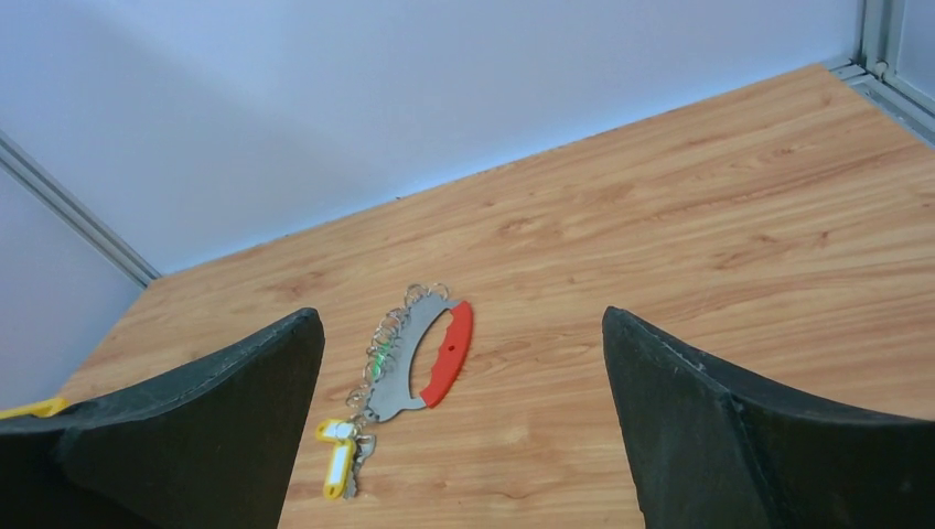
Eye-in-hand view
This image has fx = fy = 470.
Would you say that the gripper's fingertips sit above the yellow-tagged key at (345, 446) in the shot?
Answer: yes
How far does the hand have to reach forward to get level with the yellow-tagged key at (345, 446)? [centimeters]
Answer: around 5.3 centimeters
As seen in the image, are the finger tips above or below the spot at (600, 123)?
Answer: below
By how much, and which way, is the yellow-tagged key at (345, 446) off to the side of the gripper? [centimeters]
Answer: left by 9.4 centimeters
